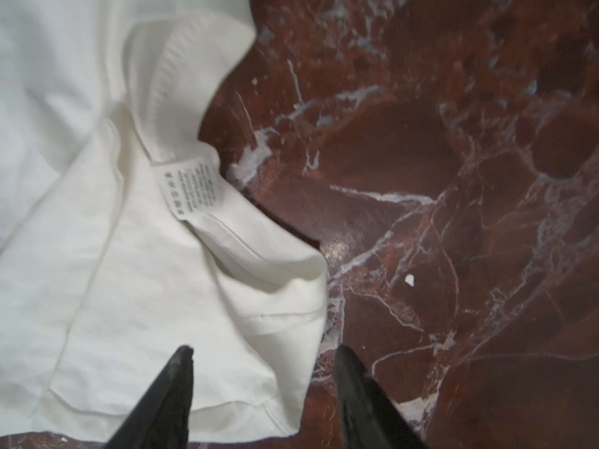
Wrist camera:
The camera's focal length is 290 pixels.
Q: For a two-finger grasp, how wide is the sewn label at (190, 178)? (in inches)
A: Maybe 1.1 in.
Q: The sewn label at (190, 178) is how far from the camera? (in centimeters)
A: I'd estimate 13.2 cm.
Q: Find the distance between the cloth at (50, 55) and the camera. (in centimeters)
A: Depth: 13.8 cm.
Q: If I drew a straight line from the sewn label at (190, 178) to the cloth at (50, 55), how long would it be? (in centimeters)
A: Best guess: 8.8 cm.
